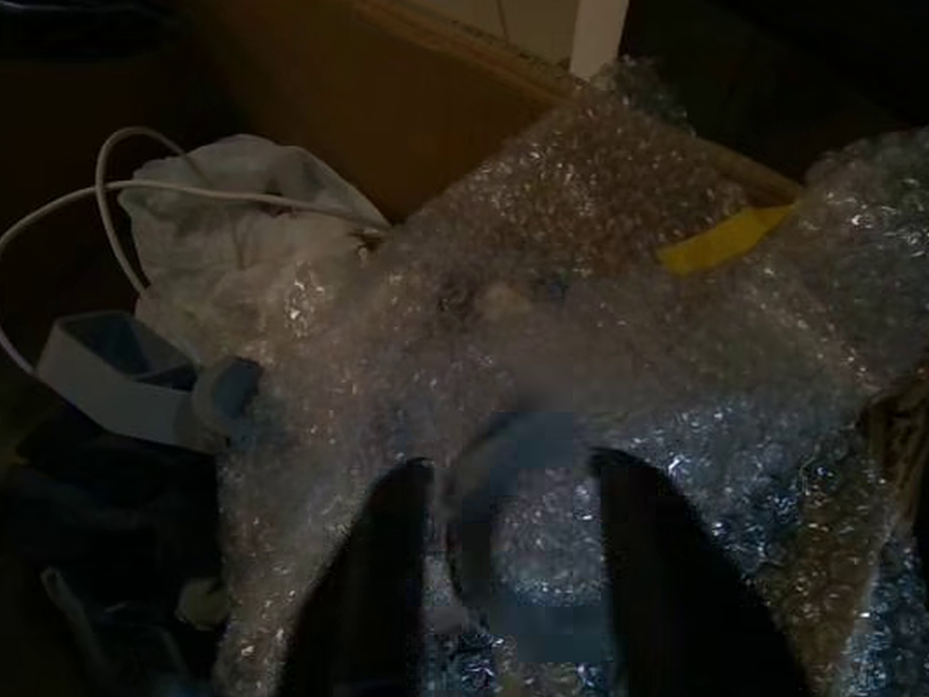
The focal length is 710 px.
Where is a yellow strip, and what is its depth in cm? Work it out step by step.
Position in the image: (723, 235)
Edges: (668, 268), (794, 206)
Apparent size = sqrt((794 - 668)**2 + (268 - 206)**2) = 140 px
True size ~ 4.4 cm
Depth = focal length * true size / apparent size = 710 * 4.4 / 140 = 22.3 cm
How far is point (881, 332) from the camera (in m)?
0.197
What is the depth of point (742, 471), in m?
0.183
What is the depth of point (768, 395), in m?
0.198
